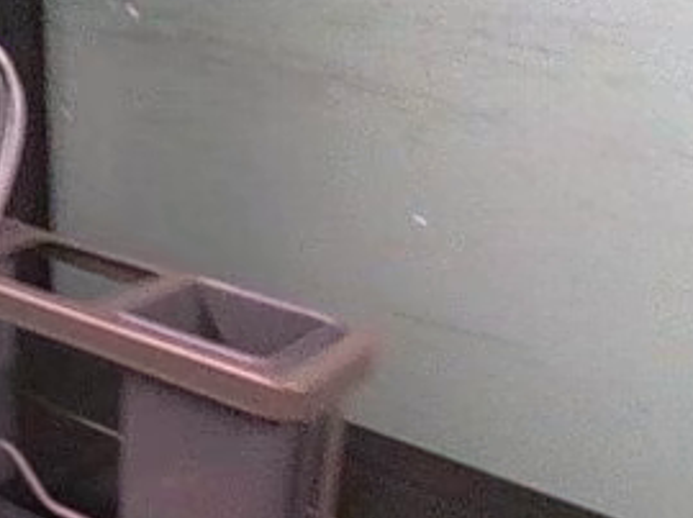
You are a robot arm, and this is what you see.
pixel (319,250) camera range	0.953 m
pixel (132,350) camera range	0.325 m
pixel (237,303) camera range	0.368 m
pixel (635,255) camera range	0.827 m
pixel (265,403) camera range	0.307 m
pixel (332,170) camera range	0.927 m
